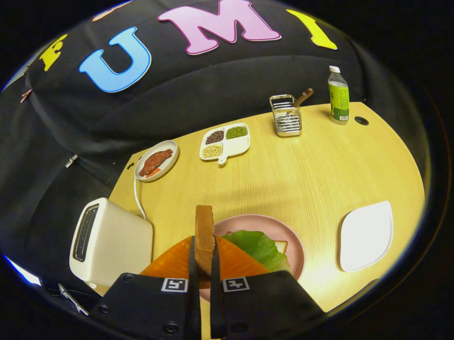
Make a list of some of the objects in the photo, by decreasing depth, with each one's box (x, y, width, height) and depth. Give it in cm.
- red meat slice: [139, 149, 34, 28], 55.4 cm
- white divided dish: [134, 140, 45, 42], 48.4 cm
- white divided dish: [199, 123, 52, 42], 42.4 cm
- metal wire basket: [270, 94, 32, 42], 33.5 cm
- pink plate: [200, 214, 104, 87], 22.6 cm
- white divided dish: [69, 198, 84, 90], 20.9 cm

